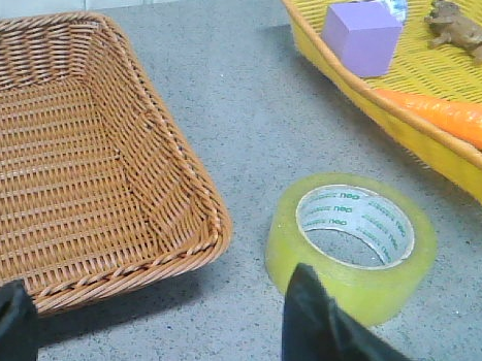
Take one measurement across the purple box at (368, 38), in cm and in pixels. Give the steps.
True span ~ 7.8 cm
Edge pixels: (324, 23), (394, 47)
Apparent span = sqrt((394 - 324)**2 + (47 - 23)**2) = 74 px
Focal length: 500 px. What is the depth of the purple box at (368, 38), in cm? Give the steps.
Depth = focal length * true span / apparent span = 500 * 7.8 / 74 = 52.7 cm
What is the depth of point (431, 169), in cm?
47.5
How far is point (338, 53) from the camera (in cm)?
54.8
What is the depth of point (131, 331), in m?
0.35
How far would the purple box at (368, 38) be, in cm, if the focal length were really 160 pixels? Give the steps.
Depth = focal length * true span / apparent span = 160 * 7.8 / 74 = 16.9 cm
